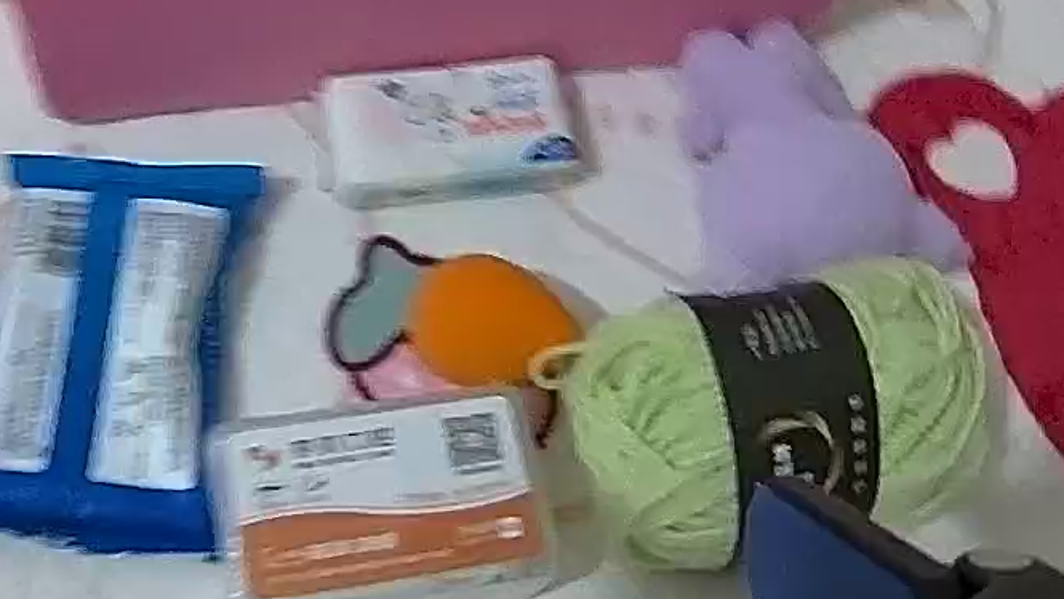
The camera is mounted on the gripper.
Measuring sideways from the green yarn skein, which edge of the frame, right or left, could a ruler reach only in the longest distance? Left.
A horizontal scan of the image sees the blue packet @ (104, 343) before the green yarn skein. At which edge, right or left, does the scan finish? Right.
Would moving the gripper rightward in the image take it from the blue packet @ (104, 343) toward the orange ball? Yes.
Reading this image like a line of Arabic text, which would you reach first, the orange ball or the purple plush? The purple plush.
If the two vertical halves of the frame changed places, would the purple plush be found to the left of the centre line? Yes.
